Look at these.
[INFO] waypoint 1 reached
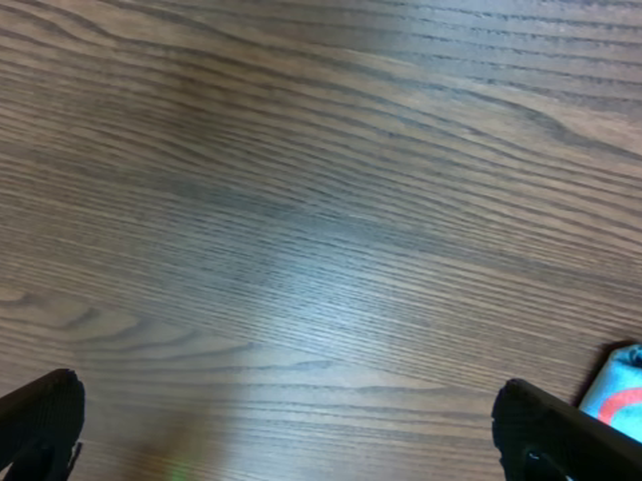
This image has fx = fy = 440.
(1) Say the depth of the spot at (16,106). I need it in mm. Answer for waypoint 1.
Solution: 193 millimetres
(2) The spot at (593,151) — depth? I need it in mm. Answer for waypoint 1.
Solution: 195 millimetres
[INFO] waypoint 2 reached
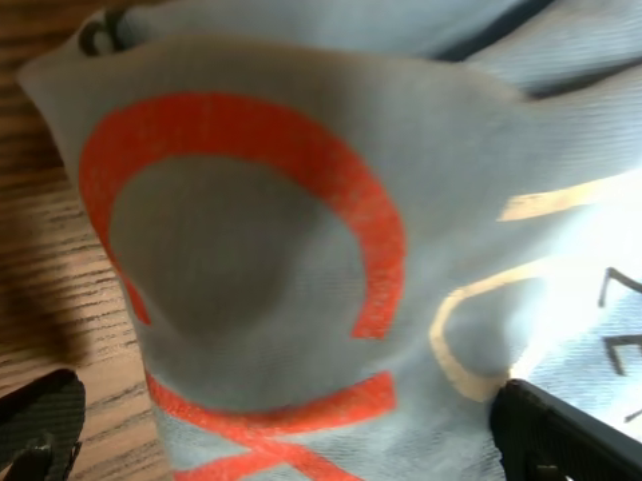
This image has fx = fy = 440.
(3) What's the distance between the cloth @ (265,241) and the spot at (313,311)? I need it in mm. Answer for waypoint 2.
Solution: 15 millimetres
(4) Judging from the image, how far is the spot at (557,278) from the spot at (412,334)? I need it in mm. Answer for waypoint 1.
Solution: 77 millimetres
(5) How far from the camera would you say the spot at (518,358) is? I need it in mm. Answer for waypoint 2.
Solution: 96 millimetres
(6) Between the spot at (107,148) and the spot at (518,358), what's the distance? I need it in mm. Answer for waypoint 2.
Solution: 90 millimetres
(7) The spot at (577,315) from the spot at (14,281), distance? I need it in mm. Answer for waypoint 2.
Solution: 122 millimetres
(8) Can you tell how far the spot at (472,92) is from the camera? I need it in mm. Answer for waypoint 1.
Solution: 185 millimetres
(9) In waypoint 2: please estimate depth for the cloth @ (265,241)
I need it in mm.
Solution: 61 millimetres
